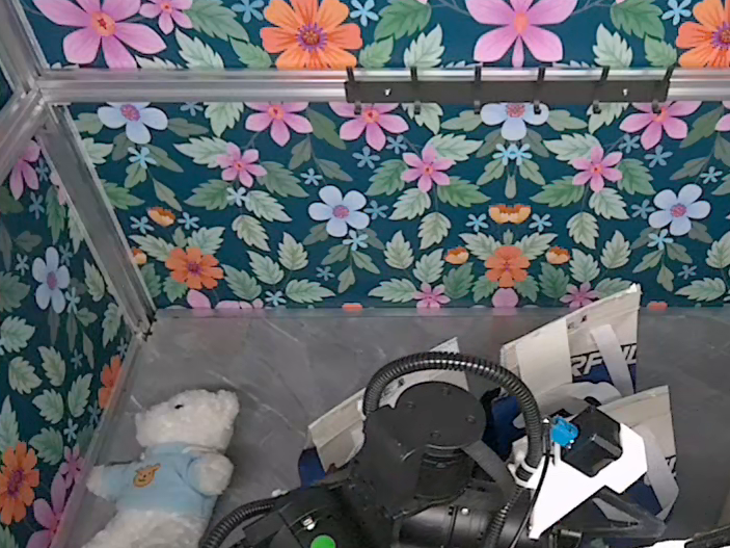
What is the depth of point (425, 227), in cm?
114.6
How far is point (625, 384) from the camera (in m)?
0.96
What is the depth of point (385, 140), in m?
1.03
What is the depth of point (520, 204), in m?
1.11
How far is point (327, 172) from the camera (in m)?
1.07
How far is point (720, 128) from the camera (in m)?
1.02
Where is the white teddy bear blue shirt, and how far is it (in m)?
(160, 496), 0.942 m
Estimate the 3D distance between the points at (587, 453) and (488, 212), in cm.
73.4
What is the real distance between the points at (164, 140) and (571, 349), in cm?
61.6
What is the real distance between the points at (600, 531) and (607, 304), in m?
0.39
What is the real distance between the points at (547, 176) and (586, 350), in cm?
29.3
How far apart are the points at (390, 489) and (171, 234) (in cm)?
85.0
